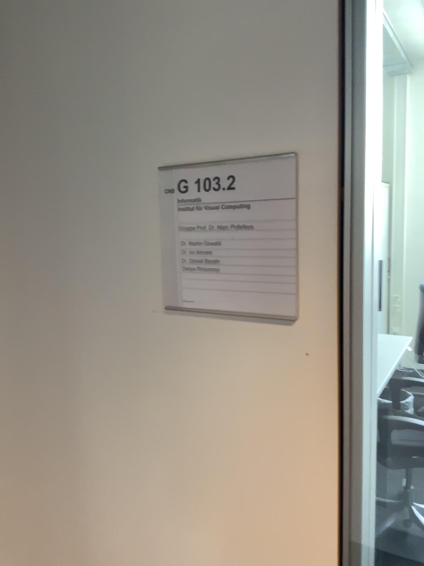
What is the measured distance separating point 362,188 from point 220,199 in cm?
19

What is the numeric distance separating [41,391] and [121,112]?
0.54 m

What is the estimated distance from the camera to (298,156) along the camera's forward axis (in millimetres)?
593

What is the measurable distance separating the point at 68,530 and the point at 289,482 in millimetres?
512

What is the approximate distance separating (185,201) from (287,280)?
0.63ft

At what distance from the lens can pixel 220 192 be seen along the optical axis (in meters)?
0.65

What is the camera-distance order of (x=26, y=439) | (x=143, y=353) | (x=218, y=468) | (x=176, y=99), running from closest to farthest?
(x=176, y=99) < (x=218, y=468) < (x=143, y=353) < (x=26, y=439)

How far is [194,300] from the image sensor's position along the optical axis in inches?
27.4

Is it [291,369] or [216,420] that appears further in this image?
[216,420]

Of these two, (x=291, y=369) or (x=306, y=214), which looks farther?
(x=291, y=369)

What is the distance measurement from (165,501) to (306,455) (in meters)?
0.28

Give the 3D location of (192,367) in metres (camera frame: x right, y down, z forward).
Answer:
(-0.03, 0.14, 0.71)

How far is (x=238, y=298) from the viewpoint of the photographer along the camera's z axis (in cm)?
65

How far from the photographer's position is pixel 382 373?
2043 mm

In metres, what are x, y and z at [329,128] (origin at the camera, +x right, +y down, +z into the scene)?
(0.14, -0.18, 0.57)

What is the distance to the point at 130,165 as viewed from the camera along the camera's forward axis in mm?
725

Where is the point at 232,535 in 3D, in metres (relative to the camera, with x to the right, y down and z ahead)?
(0.03, 0.39, 0.72)

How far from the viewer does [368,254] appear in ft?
1.94

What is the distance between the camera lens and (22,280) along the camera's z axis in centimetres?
89

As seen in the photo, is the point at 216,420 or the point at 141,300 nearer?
the point at 216,420

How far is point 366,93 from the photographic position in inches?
22.7

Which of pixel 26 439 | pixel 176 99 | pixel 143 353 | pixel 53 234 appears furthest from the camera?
pixel 26 439

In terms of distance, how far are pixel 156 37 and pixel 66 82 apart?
0.19m
